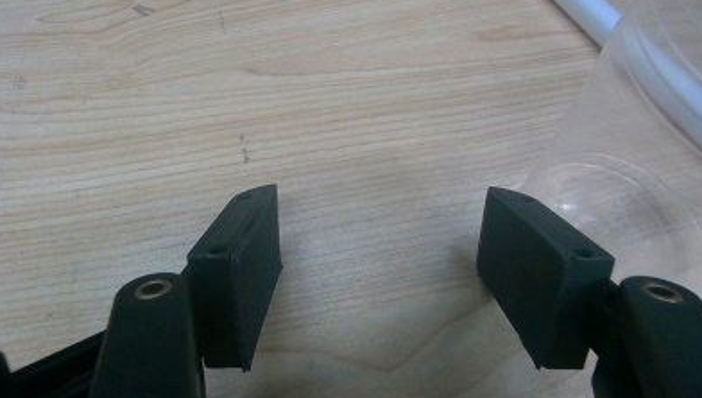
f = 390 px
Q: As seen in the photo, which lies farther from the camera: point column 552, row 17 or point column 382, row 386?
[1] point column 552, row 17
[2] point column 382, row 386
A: 1
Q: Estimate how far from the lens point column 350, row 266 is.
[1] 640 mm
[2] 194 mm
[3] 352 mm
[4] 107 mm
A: 4
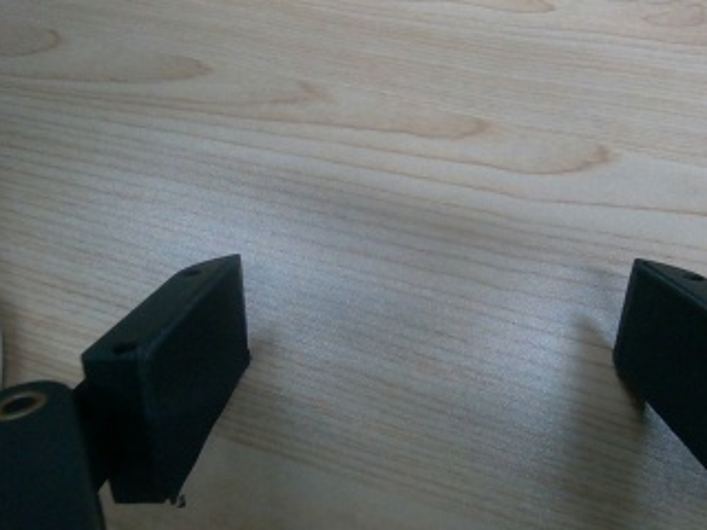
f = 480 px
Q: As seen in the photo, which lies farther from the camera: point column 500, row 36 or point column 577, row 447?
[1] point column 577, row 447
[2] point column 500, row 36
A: 2
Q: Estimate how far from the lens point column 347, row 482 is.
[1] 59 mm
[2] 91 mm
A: 2
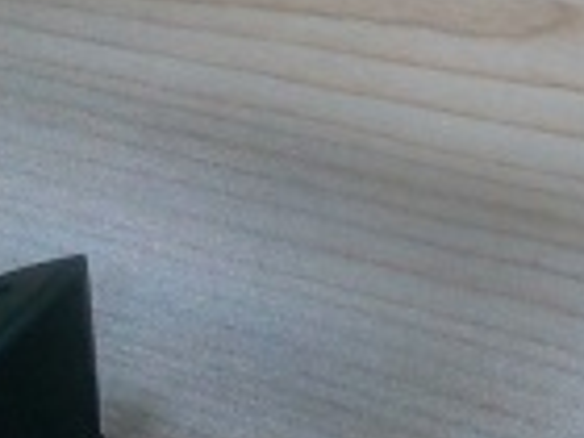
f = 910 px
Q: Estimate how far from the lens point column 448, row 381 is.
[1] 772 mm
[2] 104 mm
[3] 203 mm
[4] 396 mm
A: 2
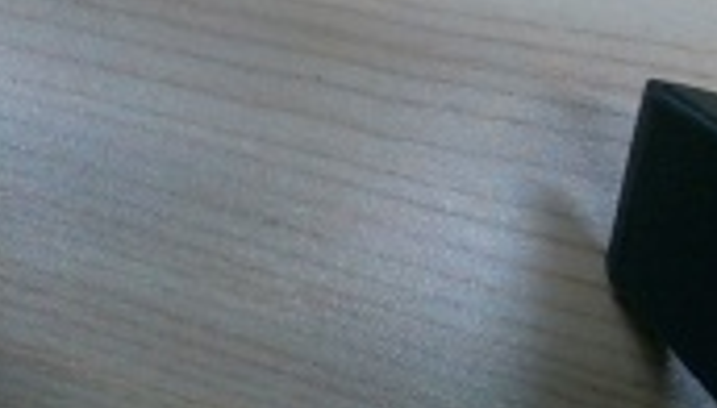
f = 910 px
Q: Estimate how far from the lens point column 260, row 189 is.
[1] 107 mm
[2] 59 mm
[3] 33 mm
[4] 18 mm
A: 1
